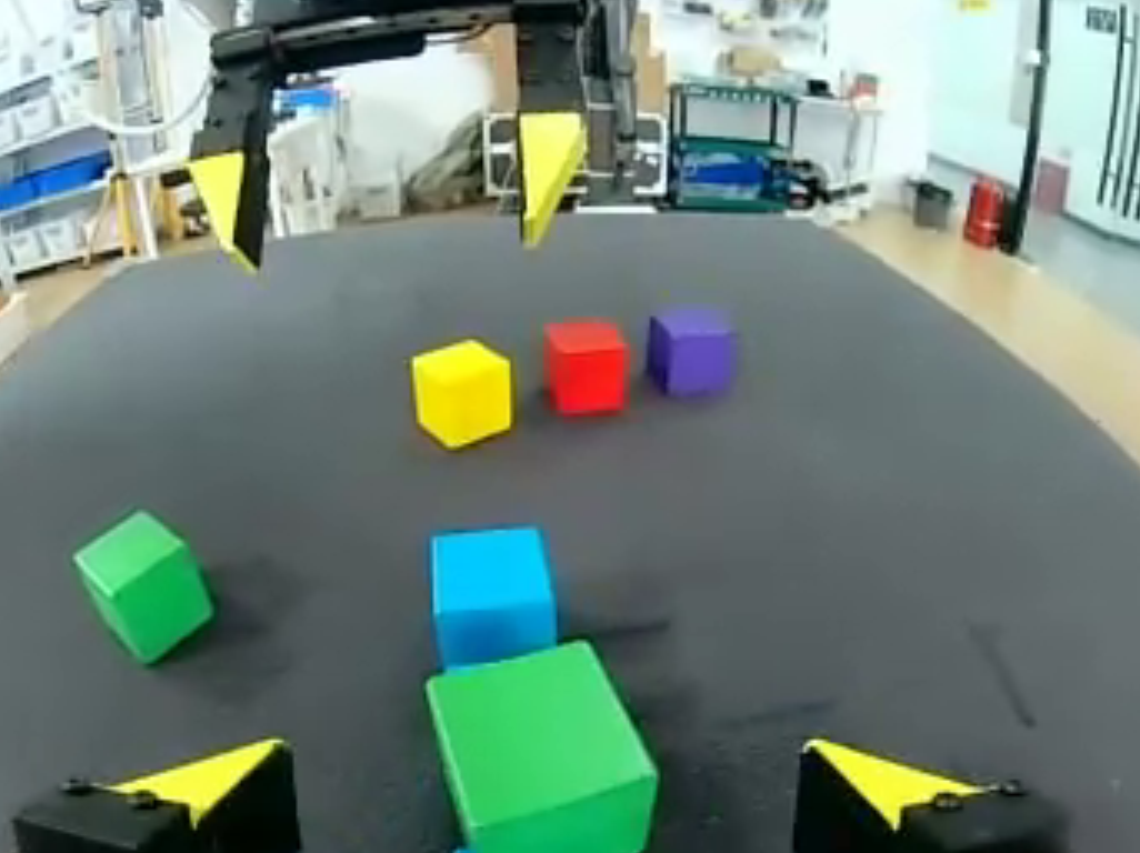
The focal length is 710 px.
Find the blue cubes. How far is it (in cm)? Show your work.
Position in the image: (491, 591)
Opposite edges: (431, 602), (553, 589)
Apparent size = √((553 − 431)² + (602 − 589)²) = 123 px
True size ≈ 3.1 cm
Depth = focal length × true size ÷ apparent size = 710 × 3.1 ÷ 123 = 17.9 cm
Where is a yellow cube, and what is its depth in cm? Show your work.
Position in the image: (458, 391)
Opposite edges: (461, 341), (461, 448)
Apparent size = 448 − 341 = 107 px
True size ≈ 4.5 cm
Depth = focal length × true size ÷ apparent size = 710 × 4.5 ÷ 107 = 29.9 cm
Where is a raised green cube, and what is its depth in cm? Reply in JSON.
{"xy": [541, 768], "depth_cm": 10.0}
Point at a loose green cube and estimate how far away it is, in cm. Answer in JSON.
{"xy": [141, 584], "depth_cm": 17.7}
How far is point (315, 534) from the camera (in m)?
0.236
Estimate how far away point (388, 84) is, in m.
3.378
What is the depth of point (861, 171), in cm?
391.1
